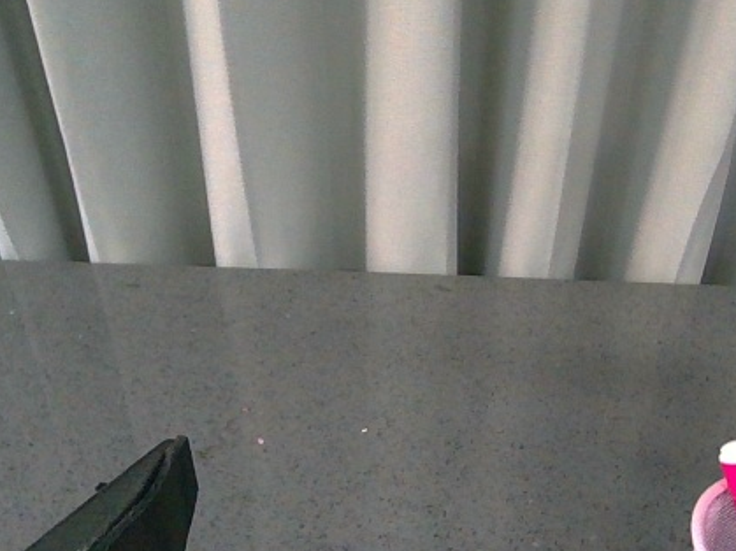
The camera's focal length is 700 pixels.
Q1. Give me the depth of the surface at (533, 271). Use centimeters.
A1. 66.9 centimeters from the camera.

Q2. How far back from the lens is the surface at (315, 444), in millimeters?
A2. That's 468 millimeters.

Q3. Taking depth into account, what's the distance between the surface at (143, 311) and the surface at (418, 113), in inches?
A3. My estimate is 11.5 inches.

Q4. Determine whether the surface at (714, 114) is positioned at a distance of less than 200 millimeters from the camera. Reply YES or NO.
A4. NO

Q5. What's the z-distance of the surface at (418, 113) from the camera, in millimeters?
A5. The camera is 586 millimeters from the surface at (418, 113).

